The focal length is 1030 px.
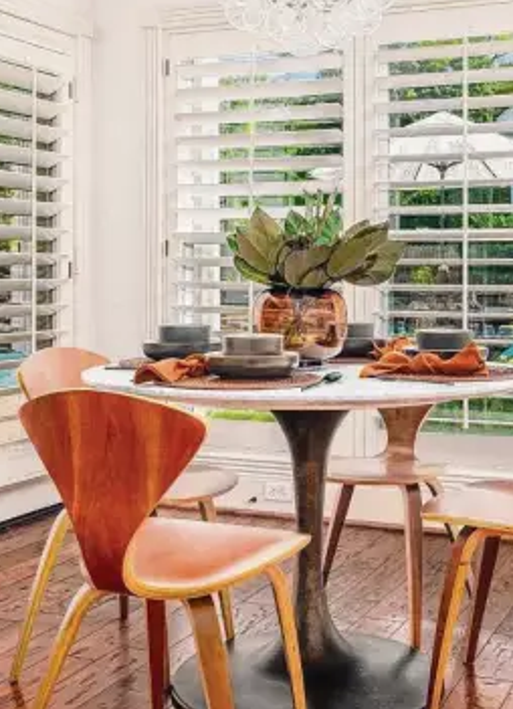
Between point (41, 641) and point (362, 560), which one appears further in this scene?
point (362, 560)

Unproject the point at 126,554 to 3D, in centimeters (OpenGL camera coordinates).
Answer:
(-23, -36, -190)

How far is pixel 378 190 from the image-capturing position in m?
4.18

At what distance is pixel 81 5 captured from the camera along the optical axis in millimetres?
4660

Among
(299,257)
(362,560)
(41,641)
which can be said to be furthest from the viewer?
(362,560)

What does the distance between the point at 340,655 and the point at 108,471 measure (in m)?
1.05

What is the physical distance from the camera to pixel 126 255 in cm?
474

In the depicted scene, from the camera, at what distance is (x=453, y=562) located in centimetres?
231

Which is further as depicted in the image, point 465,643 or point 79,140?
point 79,140

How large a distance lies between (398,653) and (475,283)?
5.59 ft

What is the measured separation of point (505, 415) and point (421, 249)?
0.73m

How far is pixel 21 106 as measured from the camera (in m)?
4.25

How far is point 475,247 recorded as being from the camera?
3995 millimetres

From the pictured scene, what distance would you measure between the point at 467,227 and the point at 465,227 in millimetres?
12

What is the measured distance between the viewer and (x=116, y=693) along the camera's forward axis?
8.53 feet

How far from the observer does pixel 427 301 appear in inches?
162

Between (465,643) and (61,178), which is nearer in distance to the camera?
(465,643)

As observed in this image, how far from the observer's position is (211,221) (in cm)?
462

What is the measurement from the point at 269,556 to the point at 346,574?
1.60 metres

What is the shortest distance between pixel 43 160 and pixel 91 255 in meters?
0.57

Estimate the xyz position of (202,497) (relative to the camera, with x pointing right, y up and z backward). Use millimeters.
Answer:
(-141, -380, -2811)

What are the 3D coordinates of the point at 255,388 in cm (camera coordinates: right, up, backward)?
(0, -7, -209)

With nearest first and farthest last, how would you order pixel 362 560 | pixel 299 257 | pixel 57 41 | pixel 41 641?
pixel 299 257 < pixel 41 641 < pixel 362 560 < pixel 57 41
